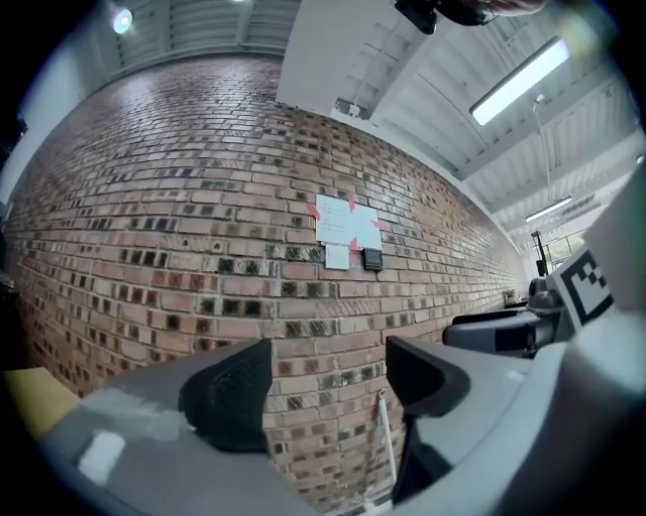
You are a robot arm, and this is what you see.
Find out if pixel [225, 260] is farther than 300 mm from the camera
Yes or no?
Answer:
yes
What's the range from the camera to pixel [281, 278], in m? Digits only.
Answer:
0.463
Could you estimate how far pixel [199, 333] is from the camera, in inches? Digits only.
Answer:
13.1
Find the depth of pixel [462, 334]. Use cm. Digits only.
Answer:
11.1
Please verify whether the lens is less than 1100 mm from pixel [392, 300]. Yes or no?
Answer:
yes
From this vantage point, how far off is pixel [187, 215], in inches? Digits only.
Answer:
15.7
